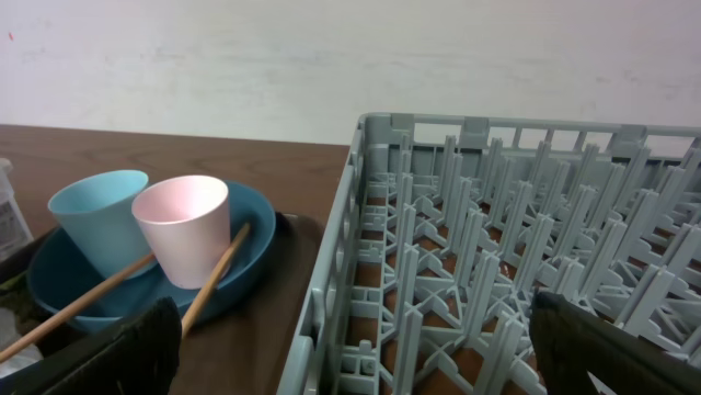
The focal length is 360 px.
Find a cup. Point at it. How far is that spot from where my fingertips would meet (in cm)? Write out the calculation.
Where the fingertips would meet: at (346, 326), depth ≈ 9.5 cm
Cup: at (181, 207), depth ≈ 32.3 cm
Ahead = object depth - fingertip depth = 32.3 - 9.5 = 22.8 cm
Right of the fingertips ≈ -15.1 cm
Down from the fingertips ≈ -2.4 cm
Total distance = sqrt(ahead^2 + right^2 + down^2) = sqrt(22.8^2 + (-15.1)^2 + (-2.4)^2) = 27.5 cm
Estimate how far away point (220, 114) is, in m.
0.634
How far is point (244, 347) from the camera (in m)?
0.278
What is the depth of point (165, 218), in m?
0.308
